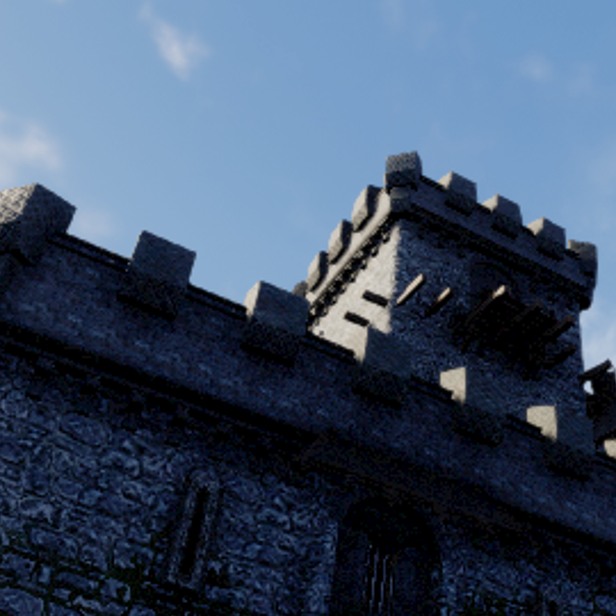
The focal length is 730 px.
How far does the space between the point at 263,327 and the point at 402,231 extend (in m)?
15.8

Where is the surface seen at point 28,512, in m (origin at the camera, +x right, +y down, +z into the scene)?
(-5.34, 3.94, 13.54)

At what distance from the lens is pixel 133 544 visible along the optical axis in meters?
14.0

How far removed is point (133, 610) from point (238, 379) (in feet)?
18.4

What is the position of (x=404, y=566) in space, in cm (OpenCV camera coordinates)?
(232, 625, 1680)

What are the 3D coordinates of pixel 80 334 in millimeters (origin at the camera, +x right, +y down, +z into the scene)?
(-4861, 645, 15700)

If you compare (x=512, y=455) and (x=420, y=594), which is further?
(x=512, y=455)

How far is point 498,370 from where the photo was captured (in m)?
29.6

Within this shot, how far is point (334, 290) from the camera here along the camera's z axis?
3631 cm

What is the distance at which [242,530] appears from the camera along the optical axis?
15.2 m

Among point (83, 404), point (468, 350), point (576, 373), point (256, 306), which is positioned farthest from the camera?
point (576, 373)

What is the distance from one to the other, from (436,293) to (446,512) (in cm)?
1552

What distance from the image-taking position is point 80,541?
13627 mm

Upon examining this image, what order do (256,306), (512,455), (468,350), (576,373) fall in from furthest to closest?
(576,373) > (468,350) > (512,455) > (256,306)

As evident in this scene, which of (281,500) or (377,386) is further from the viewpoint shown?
(377,386)

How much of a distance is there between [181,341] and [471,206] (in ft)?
66.3

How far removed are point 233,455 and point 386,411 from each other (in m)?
4.24

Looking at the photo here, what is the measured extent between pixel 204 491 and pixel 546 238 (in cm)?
2438

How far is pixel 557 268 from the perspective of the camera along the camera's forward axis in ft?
113

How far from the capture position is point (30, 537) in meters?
13.3

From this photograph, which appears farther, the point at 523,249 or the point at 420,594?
the point at 523,249

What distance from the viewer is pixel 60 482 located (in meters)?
14.1

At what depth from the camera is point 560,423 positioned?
19872mm
